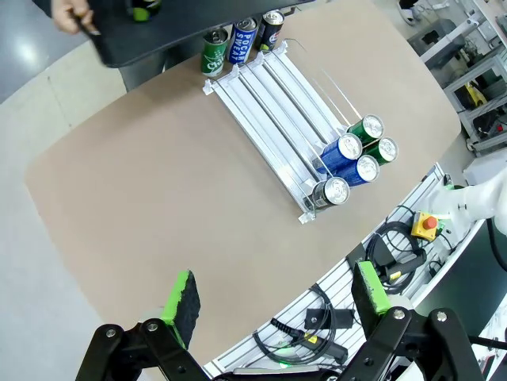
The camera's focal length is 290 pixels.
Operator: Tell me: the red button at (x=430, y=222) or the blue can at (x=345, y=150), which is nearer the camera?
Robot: blue can
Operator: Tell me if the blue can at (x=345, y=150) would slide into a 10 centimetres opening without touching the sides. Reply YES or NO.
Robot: YES
